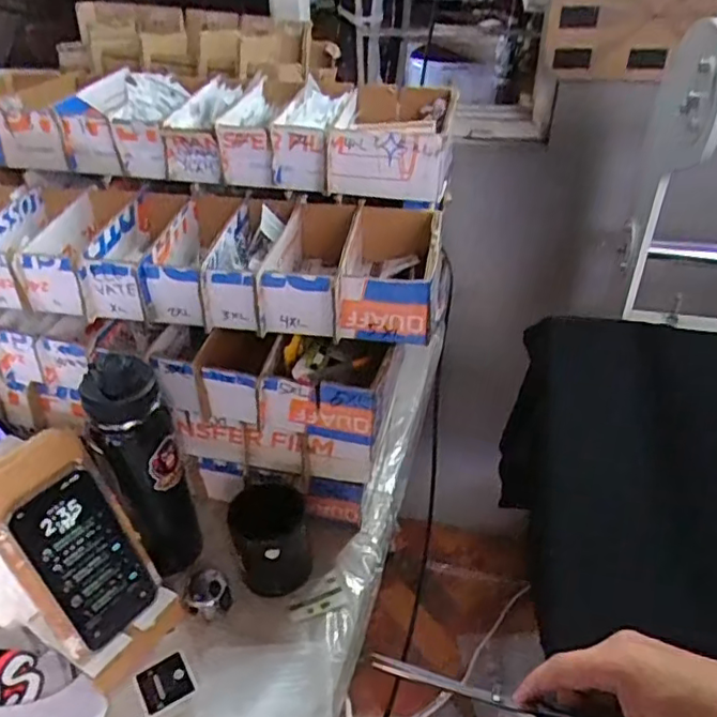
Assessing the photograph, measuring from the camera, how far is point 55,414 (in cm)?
78.0

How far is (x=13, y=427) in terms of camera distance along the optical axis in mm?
801

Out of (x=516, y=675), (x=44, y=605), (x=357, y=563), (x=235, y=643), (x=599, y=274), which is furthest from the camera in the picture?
(x=516, y=675)

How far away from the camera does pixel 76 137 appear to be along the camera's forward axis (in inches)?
30.25

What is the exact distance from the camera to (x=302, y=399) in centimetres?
63.0

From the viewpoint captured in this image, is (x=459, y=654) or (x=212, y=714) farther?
(x=459, y=654)

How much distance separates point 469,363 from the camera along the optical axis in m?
1.231

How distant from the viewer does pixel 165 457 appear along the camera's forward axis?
0.626 meters

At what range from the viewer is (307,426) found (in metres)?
0.655

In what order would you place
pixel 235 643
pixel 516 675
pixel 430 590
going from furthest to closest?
pixel 430 590 → pixel 516 675 → pixel 235 643

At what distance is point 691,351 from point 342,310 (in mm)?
568

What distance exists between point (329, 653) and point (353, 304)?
1.150ft

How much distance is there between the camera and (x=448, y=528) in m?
1.670

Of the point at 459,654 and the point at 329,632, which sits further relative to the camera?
the point at 459,654

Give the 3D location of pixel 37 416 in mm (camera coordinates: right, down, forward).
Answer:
(-392, 71, 778)

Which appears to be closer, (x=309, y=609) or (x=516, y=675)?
(x=309, y=609)

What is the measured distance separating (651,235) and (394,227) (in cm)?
40.9

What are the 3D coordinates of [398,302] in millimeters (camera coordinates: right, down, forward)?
(38, -53, 603)

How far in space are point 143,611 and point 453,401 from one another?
772 millimetres

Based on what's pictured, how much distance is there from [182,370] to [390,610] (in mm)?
1025

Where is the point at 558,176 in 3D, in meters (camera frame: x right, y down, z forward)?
(0.332, -0.304, 1.057)

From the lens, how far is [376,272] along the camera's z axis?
0.735m

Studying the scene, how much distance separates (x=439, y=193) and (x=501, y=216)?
453 millimetres
